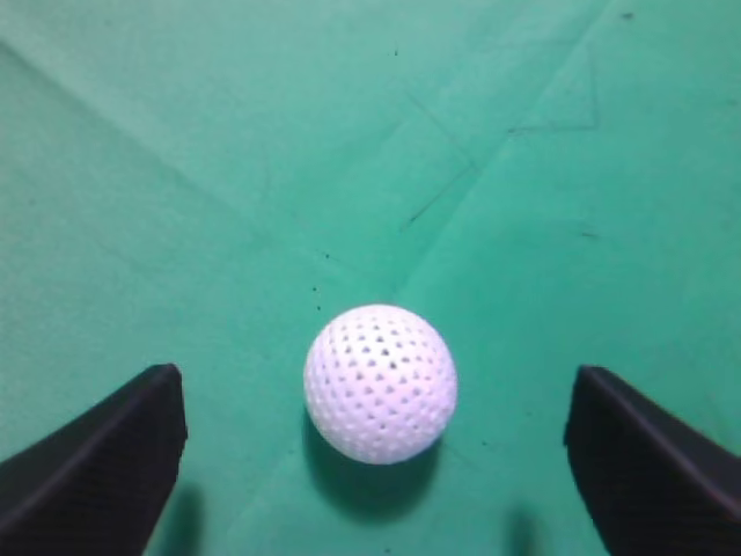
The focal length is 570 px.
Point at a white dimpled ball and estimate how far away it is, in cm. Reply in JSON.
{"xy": [379, 373], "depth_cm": 13.3}
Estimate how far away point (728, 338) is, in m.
0.187
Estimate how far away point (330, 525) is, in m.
0.167
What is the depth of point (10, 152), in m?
0.168
